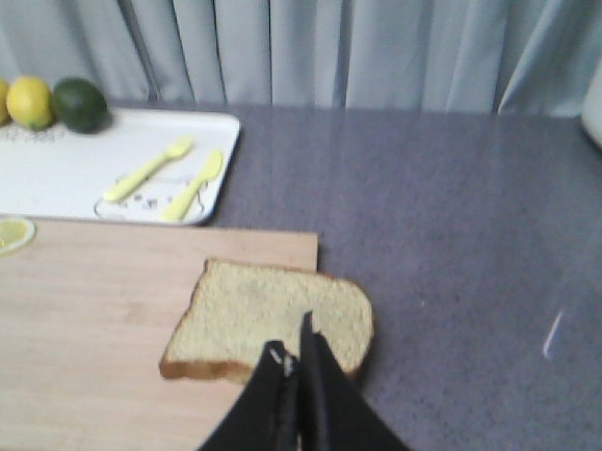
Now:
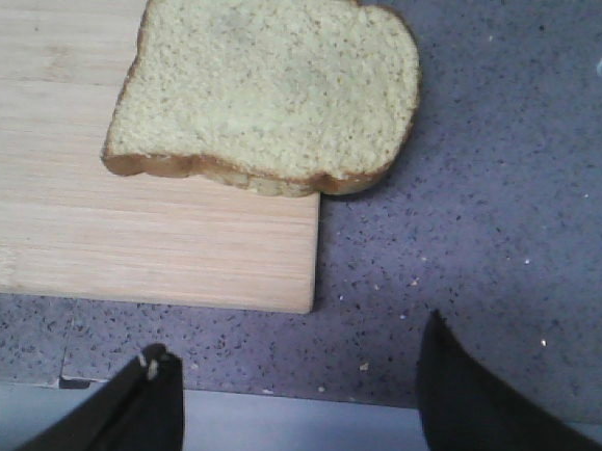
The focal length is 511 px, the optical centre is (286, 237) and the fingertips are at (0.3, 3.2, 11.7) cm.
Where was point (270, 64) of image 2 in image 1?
[276, 310]
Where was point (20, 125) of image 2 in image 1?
[101, 349]
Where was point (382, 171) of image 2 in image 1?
[353, 374]
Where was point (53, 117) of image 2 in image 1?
[125, 344]
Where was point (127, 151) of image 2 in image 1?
[177, 359]
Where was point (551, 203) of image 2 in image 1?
[481, 406]
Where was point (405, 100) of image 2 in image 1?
[365, 331]
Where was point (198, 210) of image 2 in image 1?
[221, 401]
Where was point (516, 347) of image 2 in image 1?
out of view
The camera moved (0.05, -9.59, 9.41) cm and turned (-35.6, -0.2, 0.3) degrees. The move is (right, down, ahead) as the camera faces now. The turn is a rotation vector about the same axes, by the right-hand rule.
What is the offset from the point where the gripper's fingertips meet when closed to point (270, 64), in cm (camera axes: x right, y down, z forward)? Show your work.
Match in image 1: (276, 310)
Lens distortion: small
Corrected for the turn = (276, 310) rotated by (35.6, 0.2, -0.3) degrees = (276, -29)
Disparity in y = -29 - 64 = -93 px
Pixels from centre = -29 - 237 = -266 px
Depth = (focal length * move down - pixels from centre * move ahead) / disparity = (511 * (-9.59) - (-266) * 9.41) / (-93) = (-4900.49 - (-2503.06)) / (-93) = -2397.43 / (-93) = 25.8 cm
Right of the camera = (x - centre x) * depth / focal length = (270 - 286) * 25.8 / 511 = -0.8 cm
Down from the camera = (y - centre y) * depth / focal length = (64 - 237) * 25.8 / 511 = -8.7 cm
Offset = (right, down, depth) - fingertips = (-0.8, -8.7, 25.8) - (0.3, 3.2, 11.7) = (-1.1, -11.9, 14.1) cm
Is that point where the fingertips would close? no
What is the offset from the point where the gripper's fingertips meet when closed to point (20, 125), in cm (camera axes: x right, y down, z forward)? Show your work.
Match in image 1: (101, 349)
Lens distortion: small
Corrected for the turn = (101, 349) rotated by (35.6, 0.2, -0.3) degrees = (91, 19)
Disparity in y = 19 - 125 = -106 px
Pixels from centre = 19 - 237 = -218 px
Depth = (focal length * move down - pixels from centre * move ahead) / disparity = (511 * (-9.59) - (-218) * 9.41) / (-106) = (-4900.49 - (-2051.38)) / (-106) = -2849.11 / (-106) = 26.9 cm
Right of the camera = (x - centre x) * depth / focal length = (20 - 286) * 26.9 / 511 = -14.0 cm
Down from the camera = (y - centre y) * depth / focal length = (125 - 237) * 26.9 / 511 = -5.9 cm
Offset = (right, down, depth) - fingertips = (-14.0, -5.9, 26.9) - (0.3, 3.2, 11.7) = (-14.3, -9.1, 15.2) cm
Is that point where the fingertips would close? no
